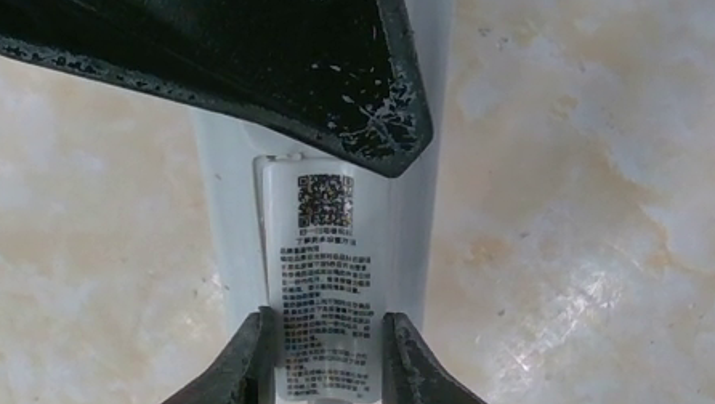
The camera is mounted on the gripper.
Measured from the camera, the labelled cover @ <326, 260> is 14 centimeters away.
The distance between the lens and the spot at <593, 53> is 24 centimeters.
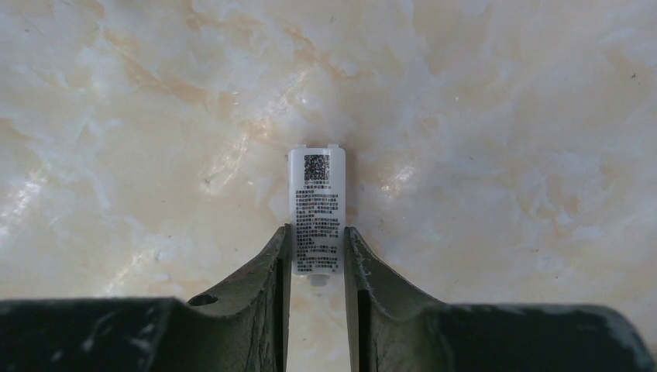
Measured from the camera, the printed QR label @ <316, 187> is 14 centimeters away.
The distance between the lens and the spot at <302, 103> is 14 centimeters.
